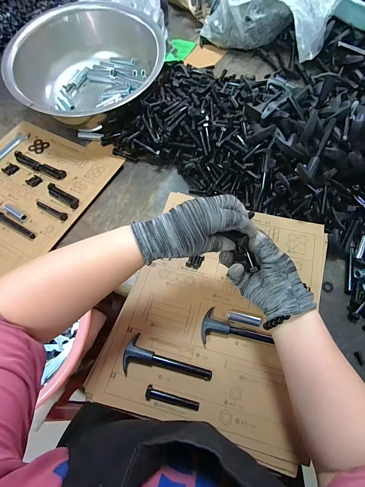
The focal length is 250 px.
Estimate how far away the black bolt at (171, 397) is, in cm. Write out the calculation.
Endpoints: (145, 391), (198, 410)
Actual size ≈ 7.8 cm
Apparent size = √((198 − 145)² + (410 − 391)²) = 56 px
Distance from the camera = focal length × actual size / apparent size = 250 × 7.8 / 56 = 34.8 cm
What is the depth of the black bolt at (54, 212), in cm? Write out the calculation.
Endpoints: (36, 203), (67, 218)
Actual size ≈ 6.9 cm
Apparent size = √((67 − 36)² + (218 − 203)²) = 34 px
Distance from the camera = focal length × actual size / apparent size = 250 × 6.9 / 34 = 50.7 cm
